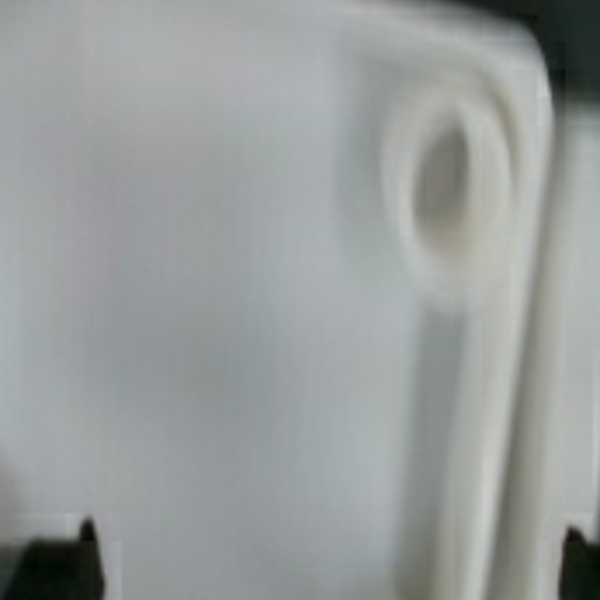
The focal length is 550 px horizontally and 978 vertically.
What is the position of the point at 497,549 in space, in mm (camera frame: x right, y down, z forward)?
(71, 50, 199)

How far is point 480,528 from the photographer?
0.672 feet

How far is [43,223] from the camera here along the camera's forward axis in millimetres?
185

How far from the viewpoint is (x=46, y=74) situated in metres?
0.176

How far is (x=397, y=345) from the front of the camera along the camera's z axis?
0.659 ft

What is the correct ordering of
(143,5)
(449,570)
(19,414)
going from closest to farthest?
1. (143,5)
2. (19,414)
3. (449,570)

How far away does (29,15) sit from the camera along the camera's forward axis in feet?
0.568

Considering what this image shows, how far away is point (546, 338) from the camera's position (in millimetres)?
180

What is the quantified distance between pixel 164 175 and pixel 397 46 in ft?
0.268

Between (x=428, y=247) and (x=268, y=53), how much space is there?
0.064 metres

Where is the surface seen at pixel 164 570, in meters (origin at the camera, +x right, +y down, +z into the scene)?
(-0.052, 0.058, 0.210)

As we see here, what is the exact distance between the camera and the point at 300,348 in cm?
19.9

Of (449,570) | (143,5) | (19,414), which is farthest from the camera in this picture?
(449,570)

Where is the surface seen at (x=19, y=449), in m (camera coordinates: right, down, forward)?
(-0.101, 0.030, 0.197)

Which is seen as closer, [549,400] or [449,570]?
[549,400]

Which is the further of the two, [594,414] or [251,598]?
[251,598]

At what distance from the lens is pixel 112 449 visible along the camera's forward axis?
200mm

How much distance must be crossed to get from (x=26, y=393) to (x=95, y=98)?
0.214ft

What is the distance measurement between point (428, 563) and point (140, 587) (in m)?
0.111

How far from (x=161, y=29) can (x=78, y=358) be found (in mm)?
72

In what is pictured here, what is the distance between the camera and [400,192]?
187 mm

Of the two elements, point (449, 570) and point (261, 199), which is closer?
point (261, 199)

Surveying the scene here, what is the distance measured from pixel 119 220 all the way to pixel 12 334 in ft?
0.147
